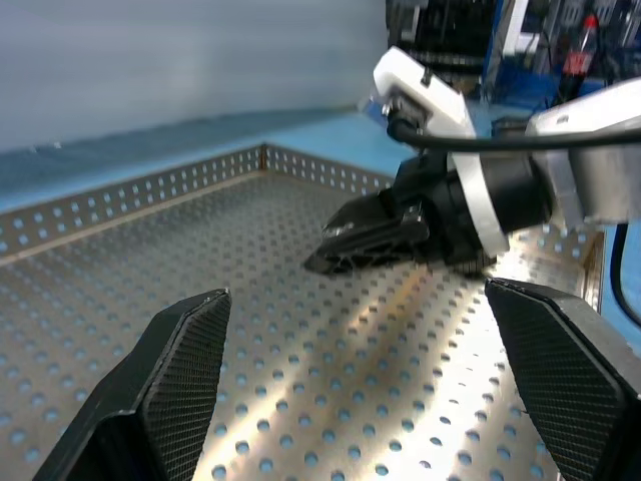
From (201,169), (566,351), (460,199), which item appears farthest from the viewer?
(201,169)

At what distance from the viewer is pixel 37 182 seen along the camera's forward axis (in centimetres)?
47.4

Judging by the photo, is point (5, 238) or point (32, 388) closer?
point (32, 388)

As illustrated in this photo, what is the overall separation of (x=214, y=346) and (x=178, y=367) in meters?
0.021

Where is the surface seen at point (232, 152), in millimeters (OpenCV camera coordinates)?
(-110, -112, 485)

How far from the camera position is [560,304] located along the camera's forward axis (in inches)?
3.03

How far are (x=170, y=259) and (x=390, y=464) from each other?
0.809ft

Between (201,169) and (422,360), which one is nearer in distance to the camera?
(422,360)

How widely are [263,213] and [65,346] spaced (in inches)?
9.48

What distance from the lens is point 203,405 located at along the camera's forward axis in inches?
3.25

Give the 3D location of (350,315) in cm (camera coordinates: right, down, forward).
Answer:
(2.1, 5.3, 29.6)

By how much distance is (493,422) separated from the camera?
8.72 inches

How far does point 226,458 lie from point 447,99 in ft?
0.680

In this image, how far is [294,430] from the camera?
0.681 feet

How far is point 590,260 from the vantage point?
1.204 feet

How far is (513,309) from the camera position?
0.303 ft

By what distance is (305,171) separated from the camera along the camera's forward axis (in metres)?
0.514

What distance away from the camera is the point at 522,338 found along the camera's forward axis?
8.8cm

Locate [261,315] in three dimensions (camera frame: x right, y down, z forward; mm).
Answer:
(-44, 52, 289)

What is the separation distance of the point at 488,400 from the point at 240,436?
0.145m

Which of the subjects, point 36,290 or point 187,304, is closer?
point 187,304

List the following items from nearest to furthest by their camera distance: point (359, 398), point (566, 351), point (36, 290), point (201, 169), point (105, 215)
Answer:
point (566, 351), point (359, 398), point (36, 290), point (105, 215), point (201, 169)

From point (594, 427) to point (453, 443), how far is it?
164 mm
